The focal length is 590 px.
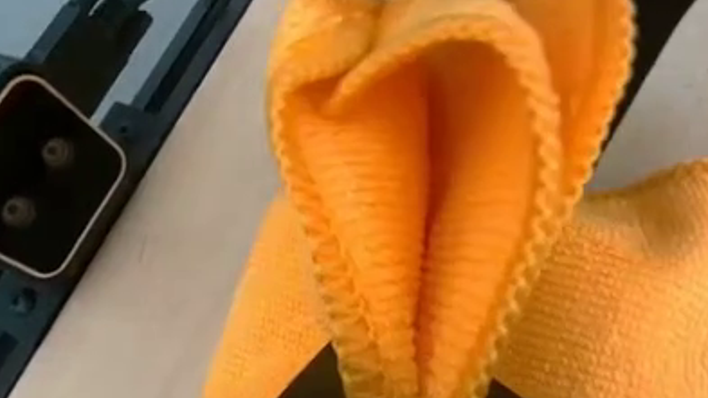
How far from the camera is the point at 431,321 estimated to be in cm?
7.4

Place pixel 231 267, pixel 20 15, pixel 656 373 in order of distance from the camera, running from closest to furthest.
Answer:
pixel 656 373, pixel 231 267, pixel 20 15

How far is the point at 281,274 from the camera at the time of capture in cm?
14.3

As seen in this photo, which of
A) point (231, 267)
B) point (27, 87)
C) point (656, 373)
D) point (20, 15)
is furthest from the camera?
point (20, 15)

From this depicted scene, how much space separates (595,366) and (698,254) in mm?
30

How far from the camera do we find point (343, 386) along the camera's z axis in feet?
0.250

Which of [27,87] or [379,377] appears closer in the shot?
[379,377]

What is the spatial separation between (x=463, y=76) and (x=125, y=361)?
0.410ft

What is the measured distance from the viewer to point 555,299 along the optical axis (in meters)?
0.111

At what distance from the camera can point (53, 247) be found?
0.153 m

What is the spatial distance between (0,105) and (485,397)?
126mm

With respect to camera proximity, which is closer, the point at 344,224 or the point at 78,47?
the point at 344,224

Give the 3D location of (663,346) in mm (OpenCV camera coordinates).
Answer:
(57, 27, 107)

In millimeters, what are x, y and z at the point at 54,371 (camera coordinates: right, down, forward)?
(-85, 49, 157)

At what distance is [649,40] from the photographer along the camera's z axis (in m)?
0.112

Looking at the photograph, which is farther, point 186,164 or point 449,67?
point 186,164

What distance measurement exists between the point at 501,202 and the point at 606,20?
0.089 ft

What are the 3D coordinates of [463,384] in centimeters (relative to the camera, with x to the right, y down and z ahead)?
(1.3, 2.3, 7.0)

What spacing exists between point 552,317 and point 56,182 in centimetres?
12.5

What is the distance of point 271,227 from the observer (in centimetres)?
15.5

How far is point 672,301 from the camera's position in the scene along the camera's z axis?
0.109 m

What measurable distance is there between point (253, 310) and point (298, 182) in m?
0.075

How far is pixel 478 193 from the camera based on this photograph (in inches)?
2.91
